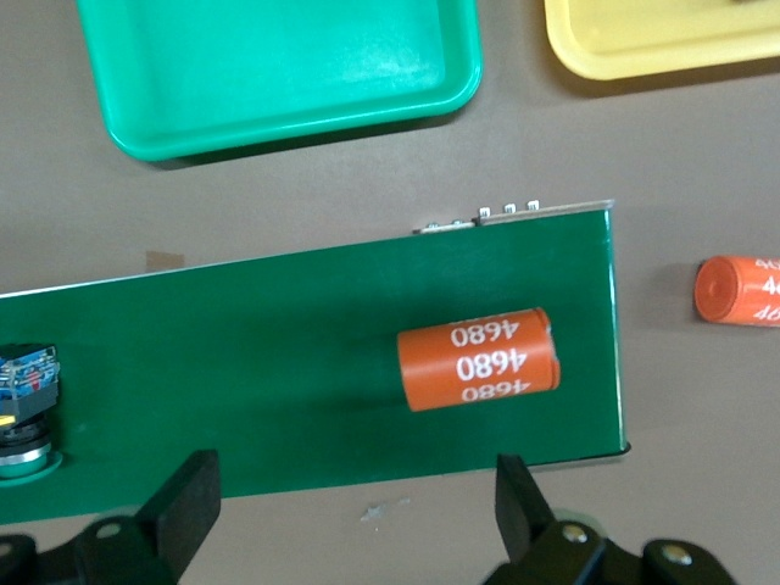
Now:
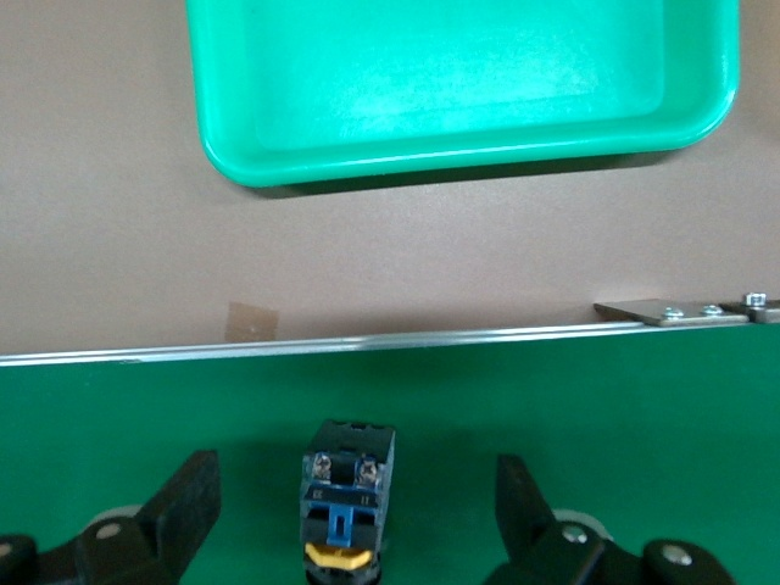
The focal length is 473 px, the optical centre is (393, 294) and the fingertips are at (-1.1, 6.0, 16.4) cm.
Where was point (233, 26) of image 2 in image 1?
[123, 39]
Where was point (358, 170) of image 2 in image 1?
[230, 142]
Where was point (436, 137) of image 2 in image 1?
[286, 114]
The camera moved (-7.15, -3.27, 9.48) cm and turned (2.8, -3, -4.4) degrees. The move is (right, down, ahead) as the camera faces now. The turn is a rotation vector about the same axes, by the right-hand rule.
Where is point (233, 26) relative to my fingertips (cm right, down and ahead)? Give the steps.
Same point in image 1: (123, 39)
Lens distortion: small
Without the rotation = (123, 39) rotated by (-2.8, 3, 4.4) degrees = (179, 56)
Parallax in x = 179 - 233 = -54 px
Pixels from centre = 179 - 393 = -214 px
Depth = (focal length * move right - pixels from centre * move ahead) / parallax = (473 * (-7.15) - (-214) * 9.48) / (-54) = (-3381.95 - (-2028.72)) / (-54) = -1353.23 / (-54) = 25.1 cm
Right of the camera ~ -8.5 cm
Down from the camera ~ -14.5 cm
From the fingertips = (right, down, depth) - fingertips = (-8.5, -14.5, 25.1) - (-1.1, 6.0, 16.4) = (-7.4, -20.5, 8.7) cm
Is that point where the fingertips would close? no
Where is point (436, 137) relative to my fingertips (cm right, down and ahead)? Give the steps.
Same point in image 1: (286, 114)
Lens distortion: small
Without the rotation = (286, 114) rotated by (-2.8, 3, 4.4) degrees = (326, 135)
Parallax in x = 326 - 436 = -110 px
Pixels from centre = 326 - 393 = -67 px
Depth = (focal length * move right - pixels from centre * move ahead) / parallax = (473 * (-7.15) - (-67) * 9.48) / (-110) = (-3381.95 - (-635.16)) / (-110) = -2746.79 / (-110) = 25.0 cm
Right of the camera = (x - centre x) * depth / focal length = (436 - 393) * 25.0 / 473 = 2.3 cm
Down from the camera = (y - centre y) * depth / focal length = (137 - 294) * 25.0 / 473 = -8.3 cm
From the fingertips = (right, down, depth) - fingertips = (2.3, -8.3, 25.0) - (-1.1, 6.0, 16.4) = (3.4, -14.3, 8.6) cm
Is that point where the fingertips would close? no
